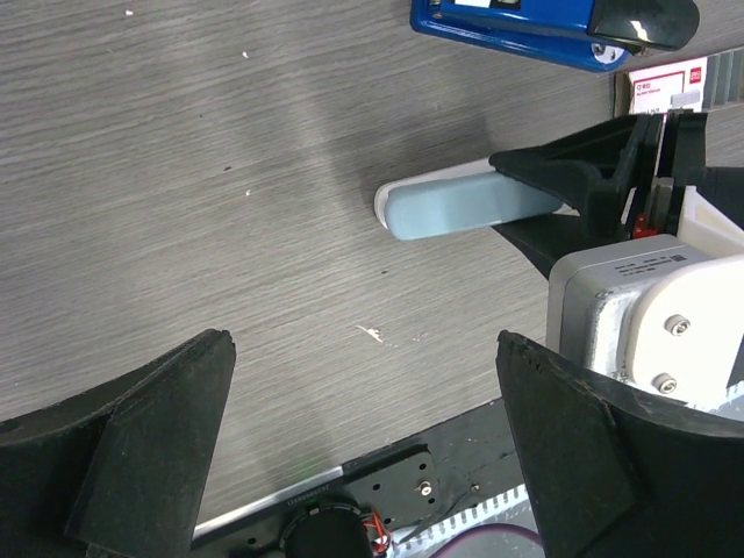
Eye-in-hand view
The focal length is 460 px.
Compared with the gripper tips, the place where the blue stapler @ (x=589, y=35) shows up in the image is higher.
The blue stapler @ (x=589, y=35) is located 8.3 inches from the end effector's fingertips.
